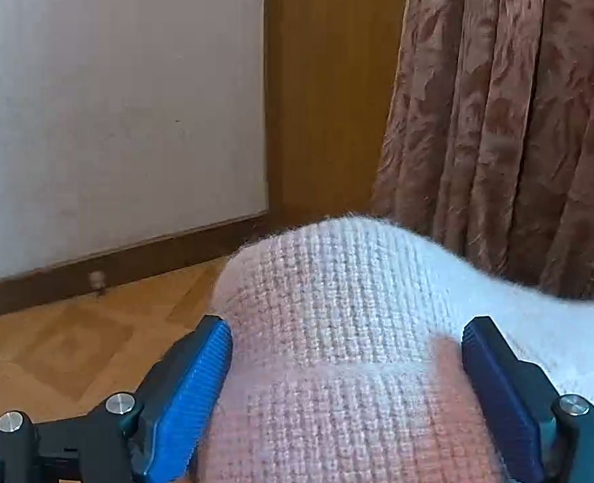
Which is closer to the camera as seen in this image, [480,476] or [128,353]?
[480,476]

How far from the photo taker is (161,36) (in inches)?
39.95

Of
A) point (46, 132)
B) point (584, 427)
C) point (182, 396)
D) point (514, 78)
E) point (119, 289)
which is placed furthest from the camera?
point (119, 289)

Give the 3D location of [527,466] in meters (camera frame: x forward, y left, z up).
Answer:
(0.065, -0.045, -0.048)

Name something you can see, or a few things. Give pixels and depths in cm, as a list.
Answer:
- white wall [41, 45]: 86.0 cm
- brown patterned curtain [588, 12]: 27.8 cm
- white waffle-knit garment [347, 410]: 9.5 cm

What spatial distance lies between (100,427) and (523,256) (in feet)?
1.730

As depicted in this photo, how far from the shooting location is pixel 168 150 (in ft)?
3.986

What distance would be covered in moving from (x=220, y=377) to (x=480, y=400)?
2.79 inches

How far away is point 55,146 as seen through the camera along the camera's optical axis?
1031mm

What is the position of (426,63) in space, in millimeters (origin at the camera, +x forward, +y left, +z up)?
(488, -169, 236)

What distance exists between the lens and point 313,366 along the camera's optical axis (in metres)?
0.106

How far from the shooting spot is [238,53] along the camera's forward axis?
3.745 ft

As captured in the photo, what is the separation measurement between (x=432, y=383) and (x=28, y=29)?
1.206m

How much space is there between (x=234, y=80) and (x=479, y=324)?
4.018 feet

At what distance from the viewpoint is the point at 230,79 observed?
1178 mm

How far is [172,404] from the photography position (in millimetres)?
84

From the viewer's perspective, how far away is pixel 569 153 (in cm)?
37.3

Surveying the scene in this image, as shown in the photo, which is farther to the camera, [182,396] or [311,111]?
[311,111]
